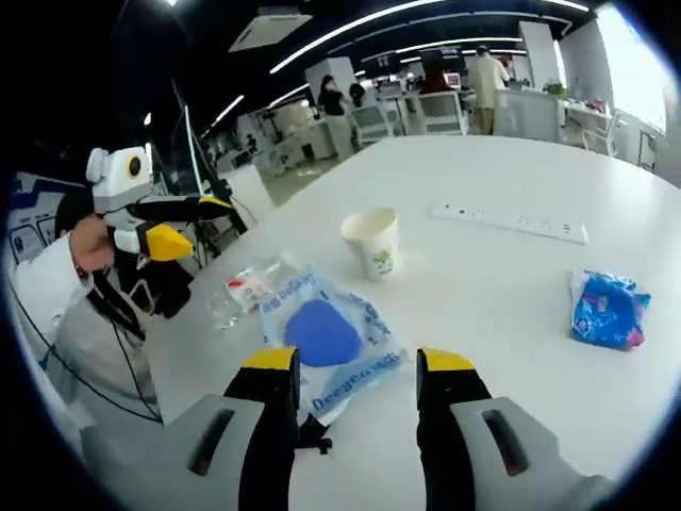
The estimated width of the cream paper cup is 5.7 cm.
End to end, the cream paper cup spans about 9.2 cm.
